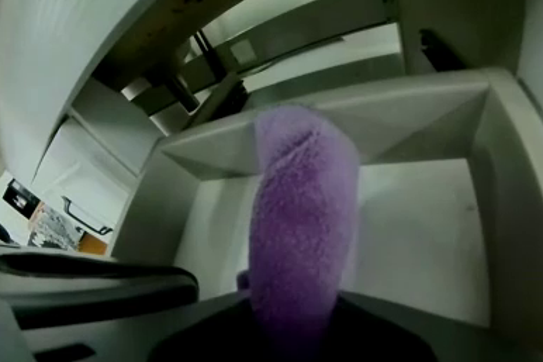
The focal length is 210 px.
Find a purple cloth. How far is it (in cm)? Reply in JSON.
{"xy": [304, 207], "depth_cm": 7.5}
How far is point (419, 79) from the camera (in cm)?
8.4
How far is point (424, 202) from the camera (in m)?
0.112
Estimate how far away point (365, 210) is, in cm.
12.4
